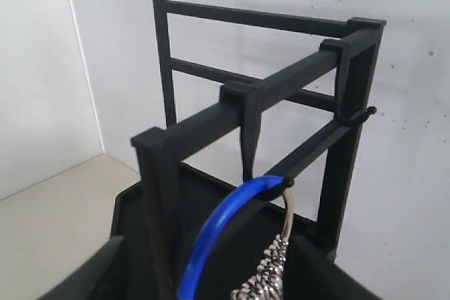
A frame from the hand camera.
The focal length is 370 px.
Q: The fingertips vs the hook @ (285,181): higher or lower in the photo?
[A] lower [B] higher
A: A
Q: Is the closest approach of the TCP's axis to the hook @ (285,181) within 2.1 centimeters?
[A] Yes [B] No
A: B
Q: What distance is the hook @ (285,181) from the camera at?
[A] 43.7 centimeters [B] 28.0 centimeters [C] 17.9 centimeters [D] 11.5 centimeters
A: C
